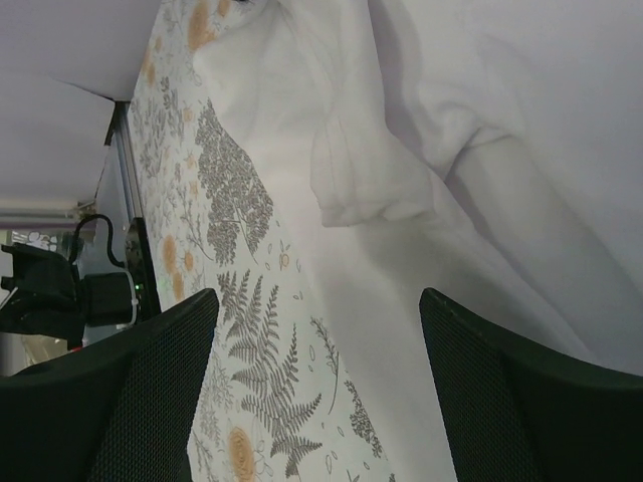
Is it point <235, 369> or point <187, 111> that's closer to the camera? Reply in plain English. Point <235, 369> is closest.
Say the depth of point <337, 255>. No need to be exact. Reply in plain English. Approximately 21 cm.
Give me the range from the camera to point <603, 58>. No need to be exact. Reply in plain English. It's roughly 12 cm from the lens.
